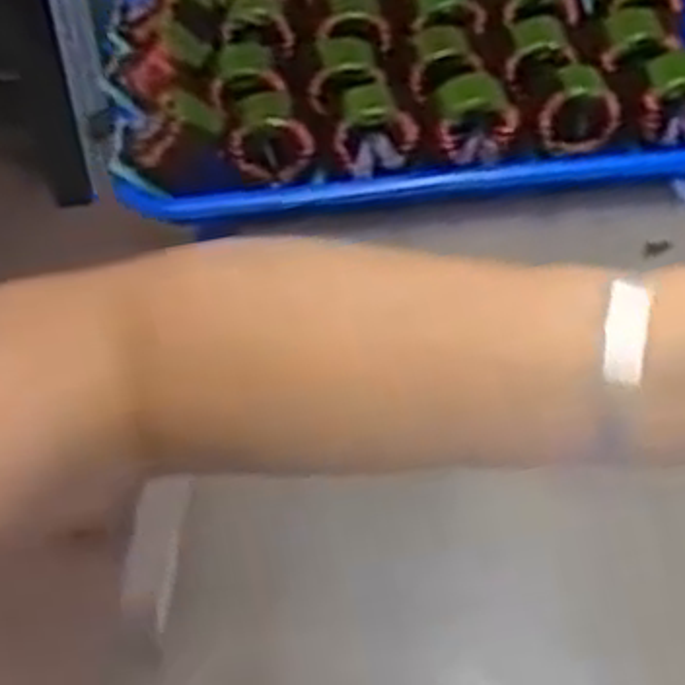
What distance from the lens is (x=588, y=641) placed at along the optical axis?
0.513 meters

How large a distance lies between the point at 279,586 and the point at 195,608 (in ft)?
0.126

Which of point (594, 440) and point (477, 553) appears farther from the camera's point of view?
point (477, 553)

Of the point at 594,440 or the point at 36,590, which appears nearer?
the point at 594,440

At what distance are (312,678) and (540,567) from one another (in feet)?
0.359

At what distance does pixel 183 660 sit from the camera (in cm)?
53.2

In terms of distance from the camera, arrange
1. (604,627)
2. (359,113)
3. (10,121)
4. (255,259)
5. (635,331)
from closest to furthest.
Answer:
(635,331) < (255,259) < (604,627) < (359,113) < (10,121)

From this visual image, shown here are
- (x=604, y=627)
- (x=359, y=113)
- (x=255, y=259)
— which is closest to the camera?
(x=255, y=259)

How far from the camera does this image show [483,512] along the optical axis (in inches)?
21.11

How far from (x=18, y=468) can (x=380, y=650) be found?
0.762ft

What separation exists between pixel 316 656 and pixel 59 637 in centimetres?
11.2

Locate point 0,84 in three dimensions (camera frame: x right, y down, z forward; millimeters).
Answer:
(-495, -373, 1799)

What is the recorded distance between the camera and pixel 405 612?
533mm

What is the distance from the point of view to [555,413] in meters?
0.344

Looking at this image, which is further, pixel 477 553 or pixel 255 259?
pixel 477 553

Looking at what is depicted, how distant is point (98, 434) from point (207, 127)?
299 millimetres

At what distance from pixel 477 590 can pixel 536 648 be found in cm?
3.5

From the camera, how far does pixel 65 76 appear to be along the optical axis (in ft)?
5.807

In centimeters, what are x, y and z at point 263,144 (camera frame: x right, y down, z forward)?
(-4.0, -9.9, 62.5)

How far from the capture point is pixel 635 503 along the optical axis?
52.2 cm

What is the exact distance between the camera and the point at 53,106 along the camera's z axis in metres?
1.825

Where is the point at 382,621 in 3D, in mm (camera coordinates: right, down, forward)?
(18, 122, 534)

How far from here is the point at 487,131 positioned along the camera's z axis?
641 millimetres
